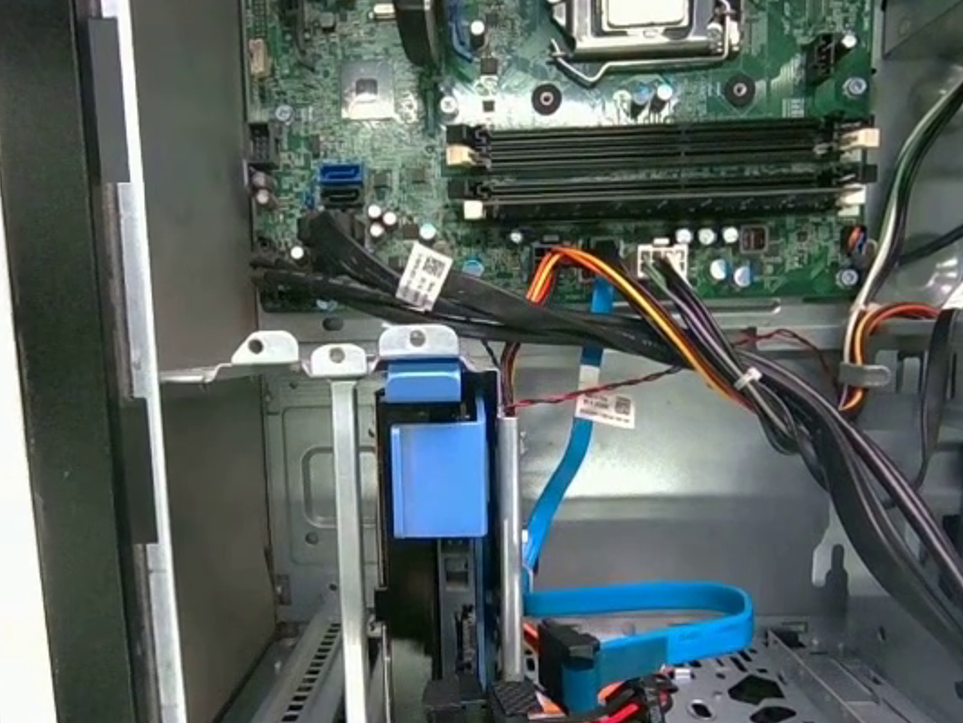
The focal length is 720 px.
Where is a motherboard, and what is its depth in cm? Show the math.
Pixel: (488, 129)
Opposite edges: (248, 147), (875, 147)
Apparent size = 875 - 248 = 627 px
Physical size ≈ 24.0 cm
Distance = focal length * physical size / apparent size = 720 * 24.0 / 627 = 27.6 cm
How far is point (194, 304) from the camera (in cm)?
23.1
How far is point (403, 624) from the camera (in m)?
0.172
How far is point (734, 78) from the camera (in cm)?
27.7
